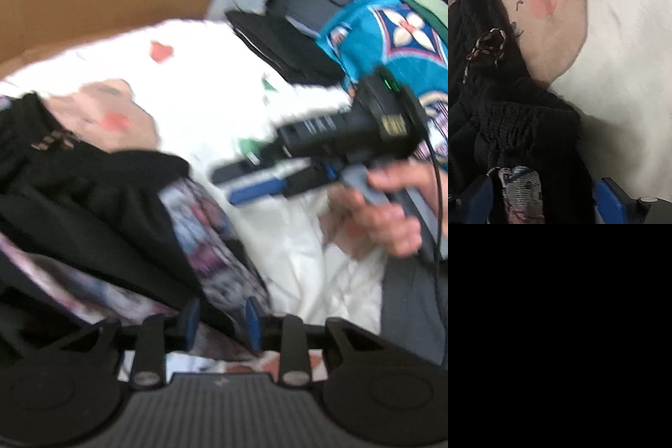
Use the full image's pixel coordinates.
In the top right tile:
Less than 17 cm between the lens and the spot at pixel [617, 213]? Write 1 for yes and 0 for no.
1
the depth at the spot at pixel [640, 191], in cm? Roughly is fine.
Estimated at 18 cm.
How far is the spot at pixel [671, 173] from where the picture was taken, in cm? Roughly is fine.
About 17 cm from the camera.
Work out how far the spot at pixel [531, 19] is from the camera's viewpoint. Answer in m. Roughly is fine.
Estimated at 0.28 m.
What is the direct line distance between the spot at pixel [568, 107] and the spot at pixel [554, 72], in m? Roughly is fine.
My estimate is 0.04 m.
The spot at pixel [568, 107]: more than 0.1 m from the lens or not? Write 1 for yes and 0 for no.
1
